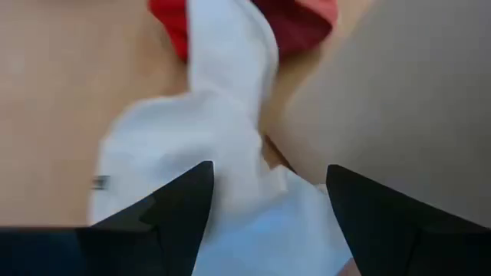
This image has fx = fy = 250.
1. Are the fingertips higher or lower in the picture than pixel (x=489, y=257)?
higher
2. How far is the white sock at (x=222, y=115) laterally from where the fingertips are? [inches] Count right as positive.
-0.9
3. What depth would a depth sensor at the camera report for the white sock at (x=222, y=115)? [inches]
5.1
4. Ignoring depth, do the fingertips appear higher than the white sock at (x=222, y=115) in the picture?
no
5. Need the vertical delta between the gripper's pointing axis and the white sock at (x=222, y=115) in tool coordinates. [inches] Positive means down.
-0.8
